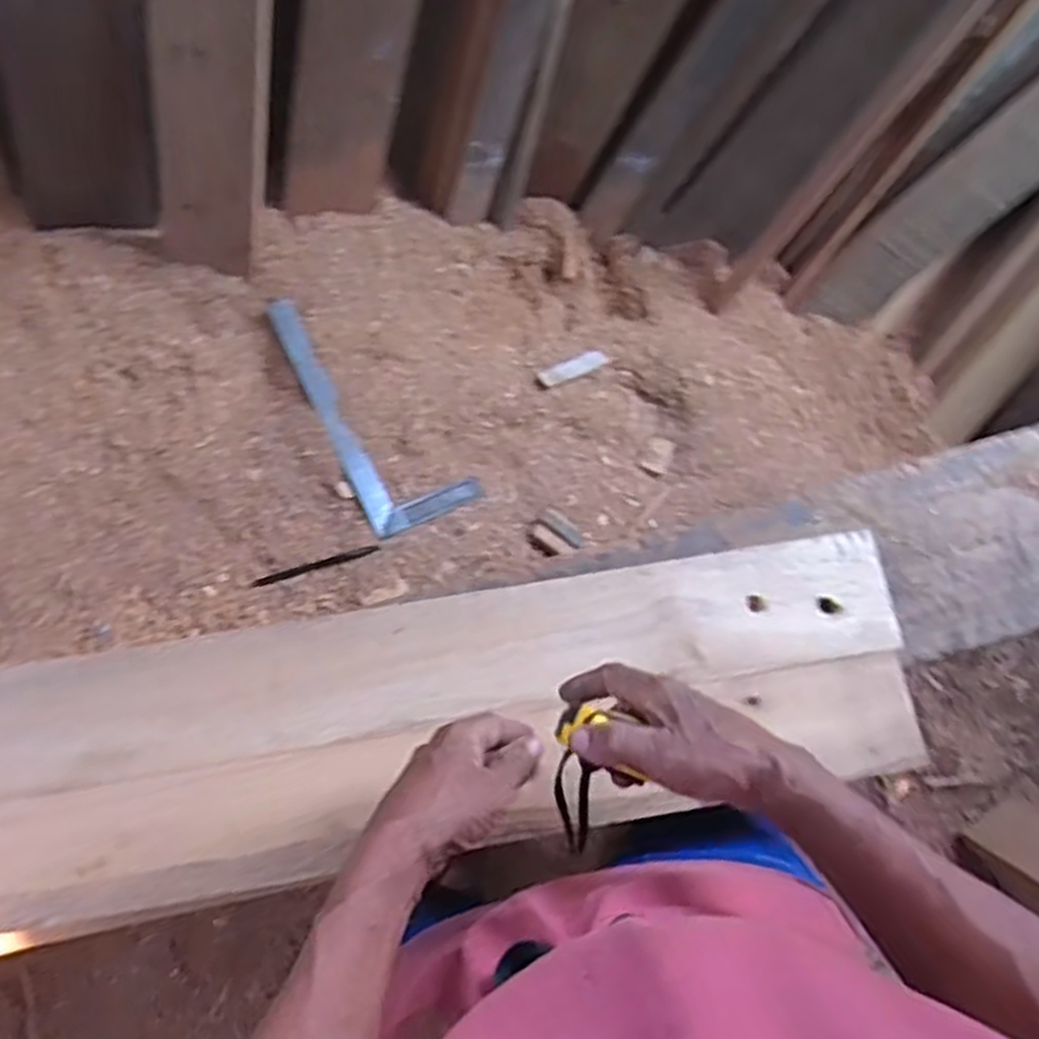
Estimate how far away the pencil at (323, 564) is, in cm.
94.9
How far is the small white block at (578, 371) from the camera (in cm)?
107.1
